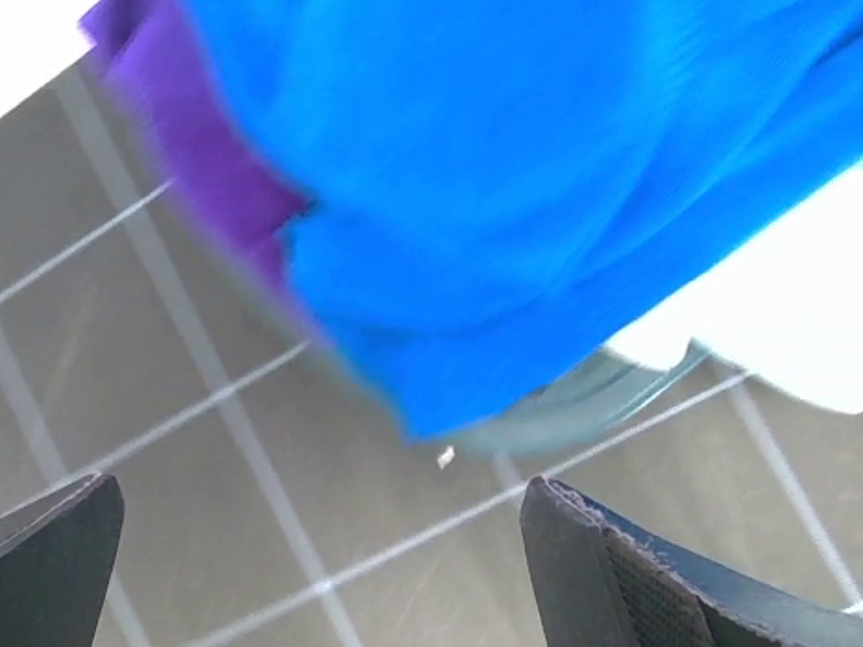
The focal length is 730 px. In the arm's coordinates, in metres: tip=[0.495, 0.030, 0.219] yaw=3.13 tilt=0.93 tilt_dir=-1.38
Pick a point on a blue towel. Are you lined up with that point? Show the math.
Blue towel: at (525, 154)
Where the gripper would land if lowered vertically: (428, 462)
Error right in the picture ≈ 0.042 m
Error up in the picture ≈ 0.097 m
Picture right, in the arm's axes = (cos(yaw), sin(yaw)) = (cos(3.13), sin(3.13)) = (-1.000, 0.012)
Picture up, in the arm's axes = (-sin(yaw), cos(yaw)) = (-0.012, -1.000)
Move = error right · picture right + error up · picture up = 0.042 · (-1.000, 0.012) + 0.097 · (-0.012, -1.000) = (-0.043, -0.096) m
Goal = tip + move = (0.495, 0.030) + (-0.043, -0.096) = (0.452, -0.066) m
Distance to move = √((-0.043)² + (-0.096)²) = 0.105 m
Lined up (within 0.02 m)? 0.105 ≥ 0.02, so no
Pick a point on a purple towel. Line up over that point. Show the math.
Purple towel: at (148, 58)
Where the gripper would land if lowered vertically: (428, 462)
Error right in the picture ≈ -0.089 m
Error up in the picture ≈ 0.149 m
Picture right, in the arm's axes = (cos(yaw), sin(yaw)) = (cos(3.13), sin(3.13)) = (-1.000, 0.012)
Picture up, in the arm's axes = (-sin(yaw), cos(yaw)) = (-0.012, -1.000)
Move = error right · picture right + error up · picture up = -0.089 · (-1.000, 0.012) + 0.149 · (-0.012, -1.000) = (0.087, -0.150) m
Goal = tip + move = (0.495, 0.030) + (0.087, -0.150) = (0.582, -0.120) m
Distance to move = √(0.087² + (-0.150)²) = 0.173 m
Lined up already (within 0.02 m)? 0.173 ≥ 0.02, so no
